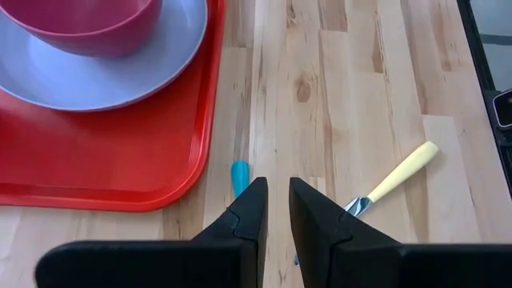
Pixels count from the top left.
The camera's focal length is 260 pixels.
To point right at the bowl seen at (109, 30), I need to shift 144 mm left and 74 mm up.
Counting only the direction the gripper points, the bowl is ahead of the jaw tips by 154 mm.
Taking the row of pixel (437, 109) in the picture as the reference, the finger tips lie below it.
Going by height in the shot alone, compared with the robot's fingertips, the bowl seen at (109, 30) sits higher.
